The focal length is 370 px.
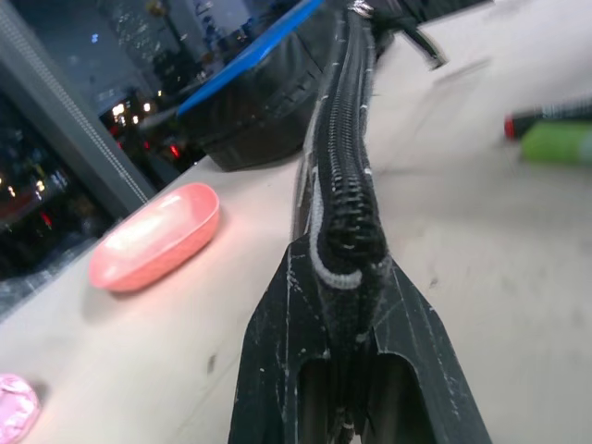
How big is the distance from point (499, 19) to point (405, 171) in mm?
367

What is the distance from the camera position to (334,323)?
0.199ft

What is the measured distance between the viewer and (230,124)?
43.7cm

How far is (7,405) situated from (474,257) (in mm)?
313

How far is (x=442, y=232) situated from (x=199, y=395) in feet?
0.589

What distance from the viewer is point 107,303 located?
1.226 ft

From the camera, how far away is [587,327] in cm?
14.5

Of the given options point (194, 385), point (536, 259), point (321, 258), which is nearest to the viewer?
point (321, 258)

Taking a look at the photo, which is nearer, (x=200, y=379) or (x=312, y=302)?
(x=312, y=302)

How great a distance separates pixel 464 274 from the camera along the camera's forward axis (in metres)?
0.195

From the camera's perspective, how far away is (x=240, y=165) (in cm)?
49.5

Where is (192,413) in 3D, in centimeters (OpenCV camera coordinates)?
(-5.9, 11.0, 20.6)

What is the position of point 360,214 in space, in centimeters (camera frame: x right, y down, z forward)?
(1.1, -0.2, 6.2)

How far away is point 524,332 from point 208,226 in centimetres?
27.6

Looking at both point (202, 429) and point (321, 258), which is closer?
point (321, 258)

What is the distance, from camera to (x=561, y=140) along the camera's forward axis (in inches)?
8.81

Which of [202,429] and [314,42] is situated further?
[314,42]

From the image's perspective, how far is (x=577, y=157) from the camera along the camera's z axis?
21.8 cm

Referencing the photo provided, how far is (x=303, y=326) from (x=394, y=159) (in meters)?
0.292

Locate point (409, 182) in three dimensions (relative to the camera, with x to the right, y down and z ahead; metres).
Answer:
(0.091, -0.032, 0.290)

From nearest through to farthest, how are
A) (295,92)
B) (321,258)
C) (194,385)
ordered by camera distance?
(321,258) → (194,385) → (295,92)

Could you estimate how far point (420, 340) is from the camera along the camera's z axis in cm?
6.2

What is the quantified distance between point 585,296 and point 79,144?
819mm
